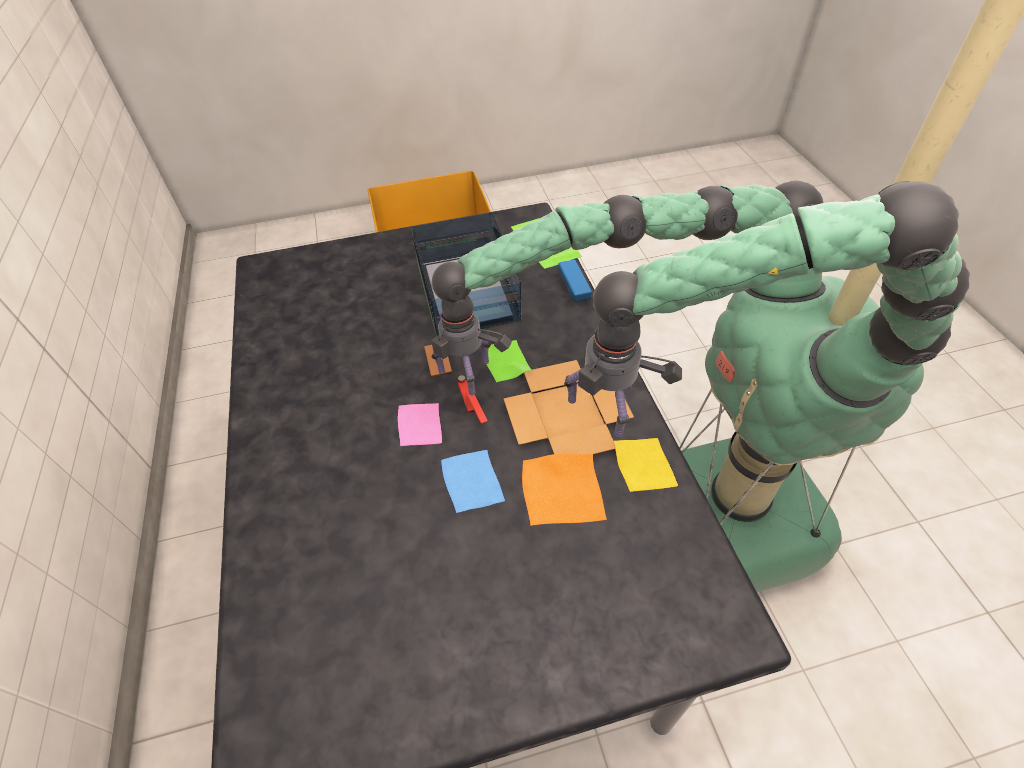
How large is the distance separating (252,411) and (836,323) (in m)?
1.276

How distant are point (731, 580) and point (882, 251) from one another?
0.637 meters

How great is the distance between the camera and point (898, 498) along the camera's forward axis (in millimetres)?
2017

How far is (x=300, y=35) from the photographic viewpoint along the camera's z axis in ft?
8.429

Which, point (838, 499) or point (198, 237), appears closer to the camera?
point (838, 499)

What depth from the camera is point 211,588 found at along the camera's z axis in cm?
188.7

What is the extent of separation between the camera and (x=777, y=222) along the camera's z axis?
737mm

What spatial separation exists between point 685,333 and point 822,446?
129.8 centimetres

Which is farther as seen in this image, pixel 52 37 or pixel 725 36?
pixel 725 36

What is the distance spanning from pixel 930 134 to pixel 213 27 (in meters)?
2.627

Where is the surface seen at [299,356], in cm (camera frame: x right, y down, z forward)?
(-51.7, -6.7, 148.1)

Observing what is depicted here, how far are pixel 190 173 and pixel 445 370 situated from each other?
2206 mm

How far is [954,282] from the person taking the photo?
808 millimetres

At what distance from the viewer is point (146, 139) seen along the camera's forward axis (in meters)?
2.714

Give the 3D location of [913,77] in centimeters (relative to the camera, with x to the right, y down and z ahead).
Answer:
(173.0, -132.1, 262.3)

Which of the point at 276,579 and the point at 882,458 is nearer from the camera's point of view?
the point at 276,579

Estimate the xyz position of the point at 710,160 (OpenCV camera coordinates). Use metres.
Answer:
(1.109, -1.249, 3.401)

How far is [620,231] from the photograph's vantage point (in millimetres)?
1137

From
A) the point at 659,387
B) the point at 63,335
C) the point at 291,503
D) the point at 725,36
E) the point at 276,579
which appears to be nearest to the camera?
the point at 276,579

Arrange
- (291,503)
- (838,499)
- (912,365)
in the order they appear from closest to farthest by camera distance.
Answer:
(912,365) < (291,503) < (838,499)

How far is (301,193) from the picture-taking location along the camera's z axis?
121.50 inches

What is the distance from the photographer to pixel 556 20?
2788 millimetres

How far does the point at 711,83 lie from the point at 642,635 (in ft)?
10.137
